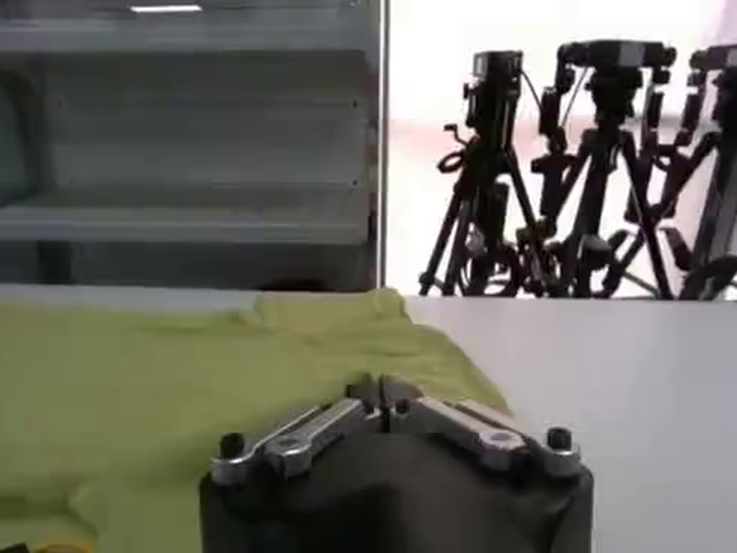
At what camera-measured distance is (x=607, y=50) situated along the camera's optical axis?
1.010m

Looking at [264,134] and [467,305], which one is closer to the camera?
[467,305]

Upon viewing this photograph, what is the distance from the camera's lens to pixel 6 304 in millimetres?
486

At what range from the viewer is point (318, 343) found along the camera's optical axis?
1.365ft

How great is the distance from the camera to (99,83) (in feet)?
4.050

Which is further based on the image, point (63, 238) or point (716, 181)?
point (716, 181)

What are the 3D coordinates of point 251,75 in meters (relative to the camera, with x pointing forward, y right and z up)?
(1.218, -0.291, 0.497)

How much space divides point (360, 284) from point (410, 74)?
55.6cm

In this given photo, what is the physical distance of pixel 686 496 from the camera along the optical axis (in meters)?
0.274

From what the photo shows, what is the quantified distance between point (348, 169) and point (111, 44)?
0.594m

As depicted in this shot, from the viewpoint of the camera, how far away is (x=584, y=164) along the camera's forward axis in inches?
43.43

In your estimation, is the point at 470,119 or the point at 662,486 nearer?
the point at 662,486

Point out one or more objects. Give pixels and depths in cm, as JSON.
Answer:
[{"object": "T-shirt", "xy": [108, 407], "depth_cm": 33.2}]

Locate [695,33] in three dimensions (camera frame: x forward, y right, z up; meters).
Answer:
(1.446, 0.968, 0.716)

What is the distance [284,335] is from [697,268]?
114.5cm

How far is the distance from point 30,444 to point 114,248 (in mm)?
1176

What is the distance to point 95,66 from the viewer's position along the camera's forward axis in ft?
4.011

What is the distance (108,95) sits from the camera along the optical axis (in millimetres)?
1243
